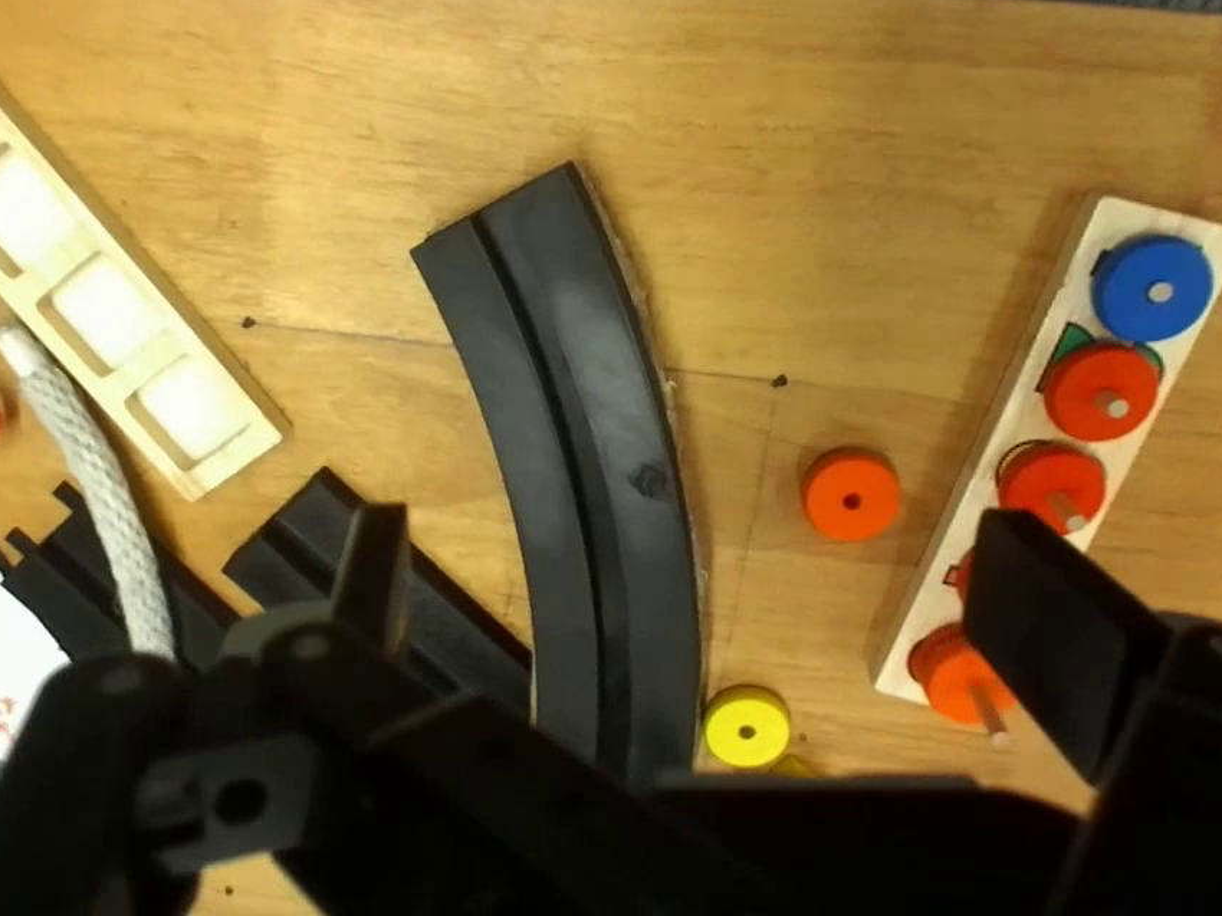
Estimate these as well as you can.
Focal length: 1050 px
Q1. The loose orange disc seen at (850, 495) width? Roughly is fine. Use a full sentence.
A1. The loose orange disc seen at (850, 495) is roughly 38 mm across.

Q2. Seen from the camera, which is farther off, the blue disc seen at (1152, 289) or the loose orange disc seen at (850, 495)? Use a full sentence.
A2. Looking at the blue disc seen at (1152, 289) and the loose orange disc seen at (850, 495), the one further back is the loose orange disc.

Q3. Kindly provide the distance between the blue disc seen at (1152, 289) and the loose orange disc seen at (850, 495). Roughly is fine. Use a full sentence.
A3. The loose orange disc seen at (850, 495) lies at a distance from the blue disc seen at (1152, 289) of about 128 mm.

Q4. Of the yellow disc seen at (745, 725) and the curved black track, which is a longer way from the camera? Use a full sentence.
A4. Of the yellow disc seen at (745, 725) and the curved black track, the more distant from the viewpoint is the yellow disc.

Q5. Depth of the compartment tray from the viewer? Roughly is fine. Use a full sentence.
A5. The camera sees the compartment tray at a depth of 421 mm.

